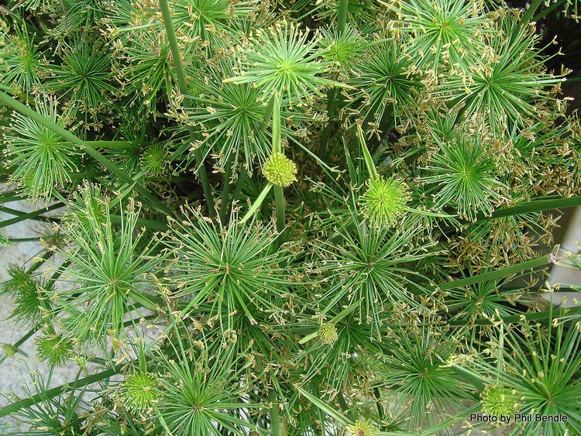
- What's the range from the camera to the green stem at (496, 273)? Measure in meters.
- 0.662 m
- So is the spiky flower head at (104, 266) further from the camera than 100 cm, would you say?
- nope
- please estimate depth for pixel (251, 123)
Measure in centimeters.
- 69.8 cm
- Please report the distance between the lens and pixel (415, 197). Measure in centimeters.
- 76.1 cm
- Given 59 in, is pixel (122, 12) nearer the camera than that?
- yep
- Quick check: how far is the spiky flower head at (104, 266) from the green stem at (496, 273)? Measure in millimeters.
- 341 mm
